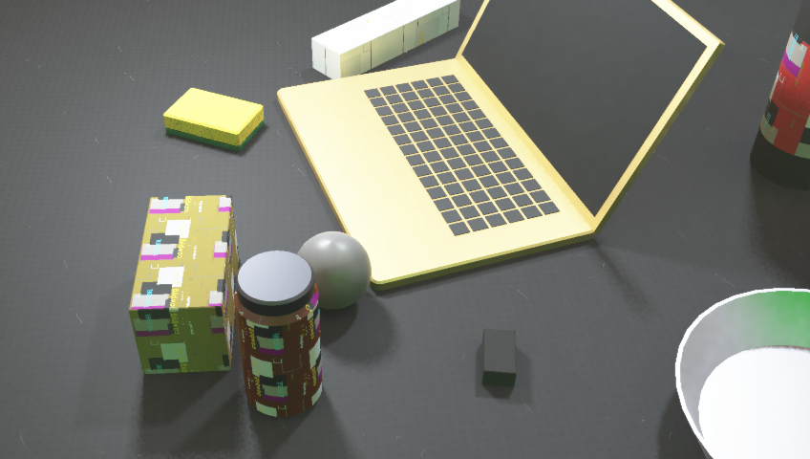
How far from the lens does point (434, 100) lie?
1.035 m

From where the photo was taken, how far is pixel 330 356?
763 millimetres

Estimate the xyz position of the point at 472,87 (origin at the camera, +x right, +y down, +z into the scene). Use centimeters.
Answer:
(7.7, -16.3, 106.0)

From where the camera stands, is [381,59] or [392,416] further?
[381,59]

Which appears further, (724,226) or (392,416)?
(724,226)

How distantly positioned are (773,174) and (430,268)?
0.391m

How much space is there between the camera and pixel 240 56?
3.670 feet

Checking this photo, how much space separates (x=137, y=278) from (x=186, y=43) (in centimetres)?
50.1

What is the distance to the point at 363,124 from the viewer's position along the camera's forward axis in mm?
997

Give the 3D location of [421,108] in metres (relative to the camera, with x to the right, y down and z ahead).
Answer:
(0.019, -0.134, 1.024)

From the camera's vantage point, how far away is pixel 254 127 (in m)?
0.990

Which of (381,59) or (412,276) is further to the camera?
(381,59)

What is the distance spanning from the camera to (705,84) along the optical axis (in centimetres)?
110.3

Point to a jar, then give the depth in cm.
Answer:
[279, 333], 64.7 cm

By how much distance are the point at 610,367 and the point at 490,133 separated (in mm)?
324

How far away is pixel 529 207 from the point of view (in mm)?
897

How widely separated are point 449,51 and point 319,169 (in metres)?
0.300

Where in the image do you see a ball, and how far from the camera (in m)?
(337, 268), 0.759 m

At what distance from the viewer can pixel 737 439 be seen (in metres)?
0.707
